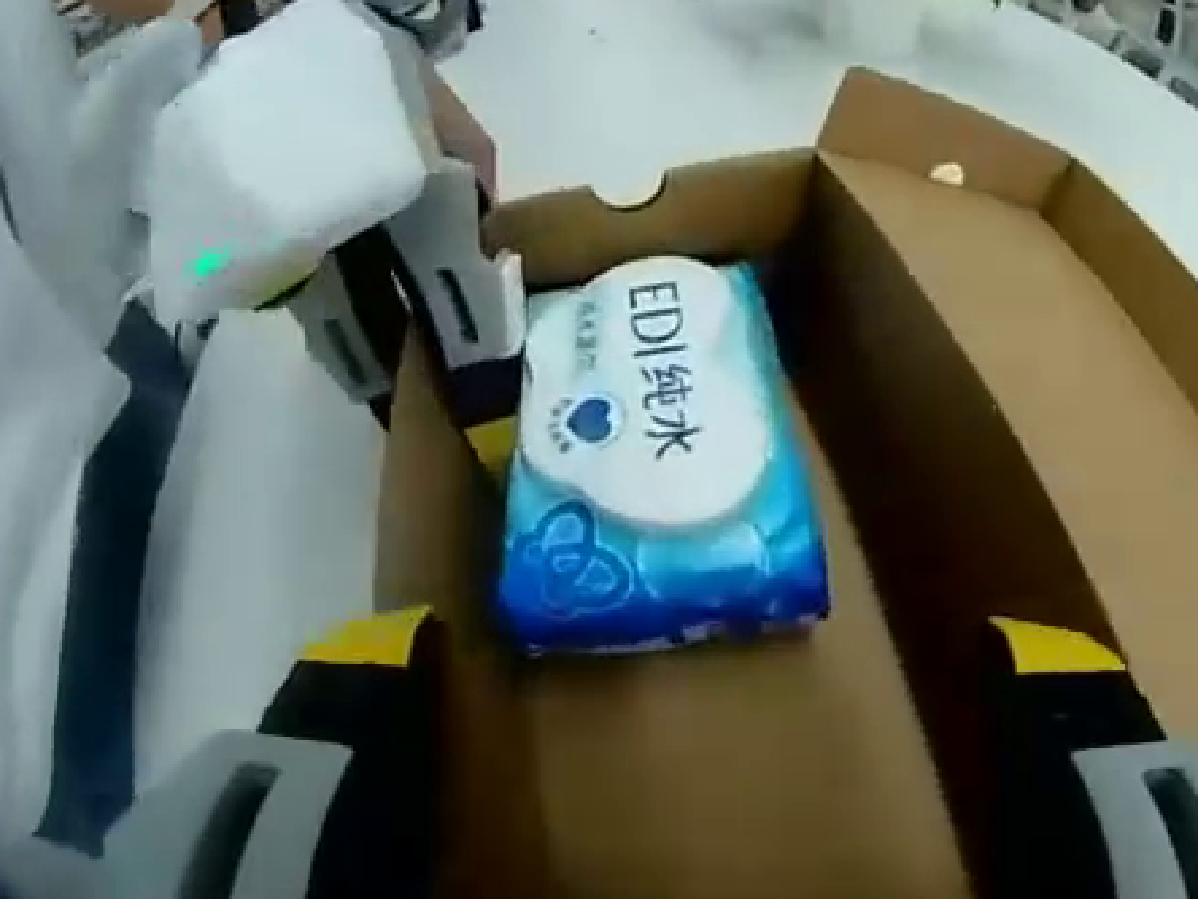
<question>Is the blue plastic-wrapped tissue pack over 0.059m across?</question>
<answer>Yes</answer>
<question>In the photo, is the box at x=1048, y=441 right or left of the blue plastic-wrapped tissue pack?</question>
<answer>Right</answer>
